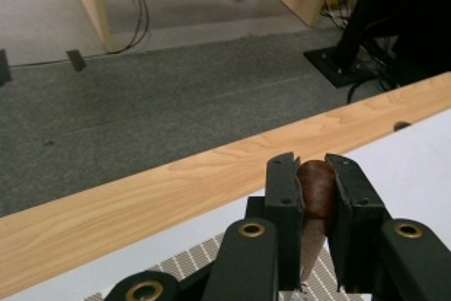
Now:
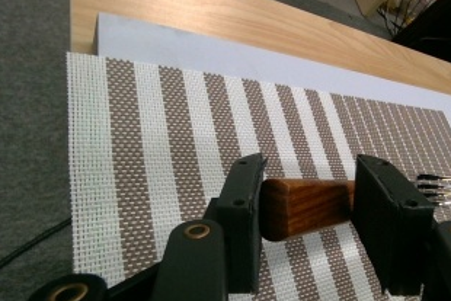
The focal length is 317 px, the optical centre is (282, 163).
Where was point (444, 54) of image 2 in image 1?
[394, 31]
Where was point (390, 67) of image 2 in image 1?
[243, 170]
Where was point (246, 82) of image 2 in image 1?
out of view
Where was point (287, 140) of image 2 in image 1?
out of view
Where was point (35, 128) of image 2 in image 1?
hidden
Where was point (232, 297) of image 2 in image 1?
out of view
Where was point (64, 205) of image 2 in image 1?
out of view
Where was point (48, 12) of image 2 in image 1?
[29, 174]
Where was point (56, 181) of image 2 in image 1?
out of view
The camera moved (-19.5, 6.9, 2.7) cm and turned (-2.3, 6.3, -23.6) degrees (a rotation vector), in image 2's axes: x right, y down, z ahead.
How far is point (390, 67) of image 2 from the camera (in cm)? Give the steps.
Same point in image 1: (243, 170)
Lens distortion: small
Corrected for the turn = (243, 170) rotated by (2.3, -6.3, 23.6) degrees = (211, 134)
Shift in x = 211 - 390 = -179 px
Pixels from centre = 211 - 282 = -71 px
Depth = (focal length * move right - pixels from centre * move ahead) / shift = (317 * (-19.5) - (-71) * 2.7) / (-179) = (-6181.5 - (-191.7)) / (-179) = -5989.8 / (-179) = 33.5 cm
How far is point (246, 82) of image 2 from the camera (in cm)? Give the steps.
Same point in image 1: out of view, so can't triangulate
Depth: about 18.1 cm
